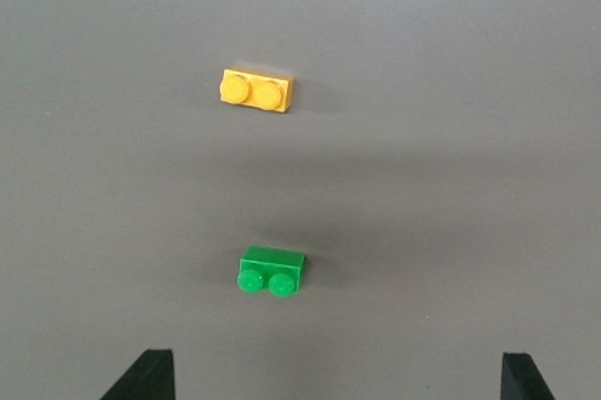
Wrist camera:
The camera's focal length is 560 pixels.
What's the vertical misalignment between the gripper heading and the yellow block, seen in the wrist cam?

It's 9.4 centimeters up.

Camera-to-yellow block range?

Maybe 52.9 centimeters.

Tell me whether the yellow block sits left of the fingers. (Y/N)

Y.

Please report the left/right offset of the green two-stud brick from the gripper.

10.2 centimeters to the left to line up with the green two-stud brick.

For this image, determine the depth of the green two-stud brick.

About 57.4 centimeters.

